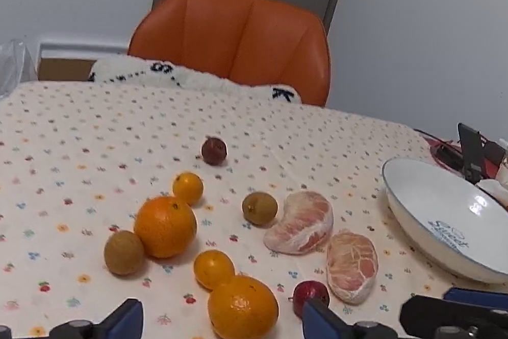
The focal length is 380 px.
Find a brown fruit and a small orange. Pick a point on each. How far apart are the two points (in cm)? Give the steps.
Brown fruit: at (258, 205), depth: about 29.1 cm
Small orange: at (244, 309), depth: about 19.1 cm
Offset across the image: about 5.8 cm
Depth offset = 29.1 - 19.1 = 10.0 cm
Total distance = sqrt(offset across the image^2 + depth offset^2) = sqrt(5.8^2 + 10.0^2) = 11.6 cm
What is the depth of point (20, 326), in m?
0.176
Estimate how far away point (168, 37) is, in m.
0.806
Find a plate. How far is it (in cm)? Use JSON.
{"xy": [456, 223], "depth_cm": 37.9}
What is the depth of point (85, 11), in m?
1.392
